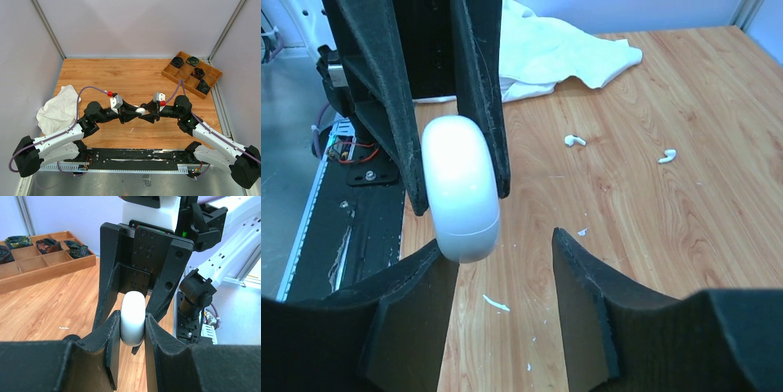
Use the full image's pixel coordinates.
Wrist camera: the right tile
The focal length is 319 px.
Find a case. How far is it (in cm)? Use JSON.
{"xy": [461, 189], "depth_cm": 8.7}
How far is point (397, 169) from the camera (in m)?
0.448
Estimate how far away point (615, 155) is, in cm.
47.7
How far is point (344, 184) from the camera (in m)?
0.438
